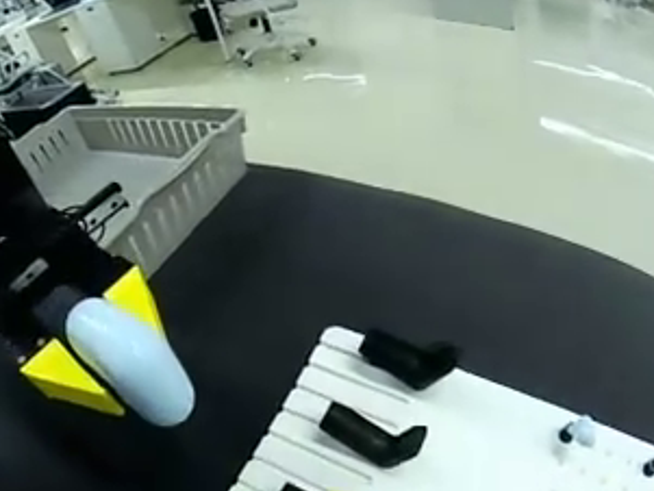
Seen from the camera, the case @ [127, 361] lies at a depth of 134 mm.
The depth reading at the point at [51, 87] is 1916 mm.
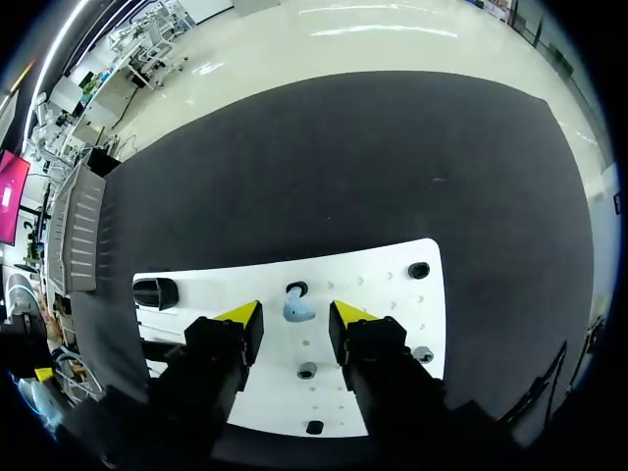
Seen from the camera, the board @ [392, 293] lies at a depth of 122 mm.
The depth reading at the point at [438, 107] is 143 mm.
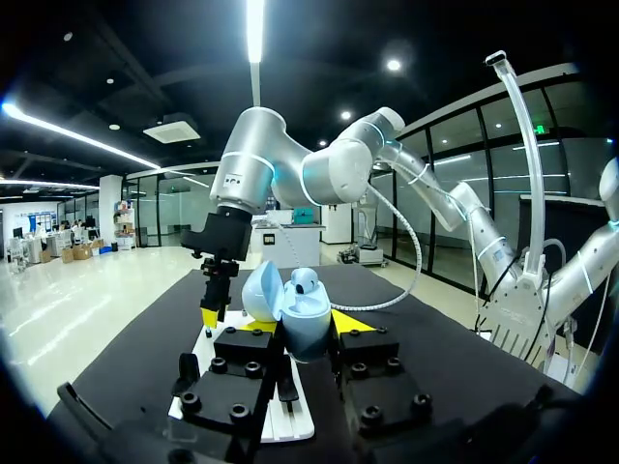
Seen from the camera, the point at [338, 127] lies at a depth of 3534 mm.
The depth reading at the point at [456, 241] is 2329 mm.
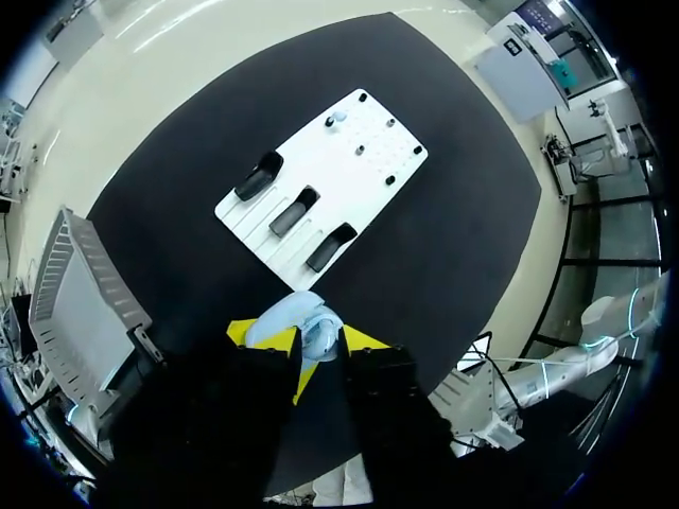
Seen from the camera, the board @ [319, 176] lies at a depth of 283 mm.
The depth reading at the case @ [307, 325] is 108 mm.
